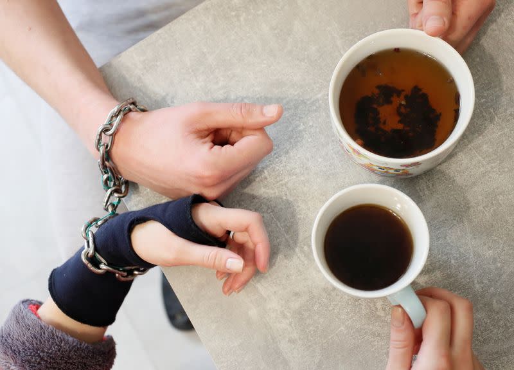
The distance from the black fabric cuff located at x=160, y=213 to the ceramic cup located at x=413, y=44 is 21.6 cm.
The estimated width of the ceramic cup located at x=413, y=44 is 10.1 cm.
To grasp the white bowl of tea located at x=401, y=102, the gripper must open about 10.5 cm.
In reality, the mug rim located at x=458, y=125 is 9.6 cm wide.
Going straight from the metal chain located at x=111, y=193 to the mug rim located at x=458, y=125 covers 26.0 cm.
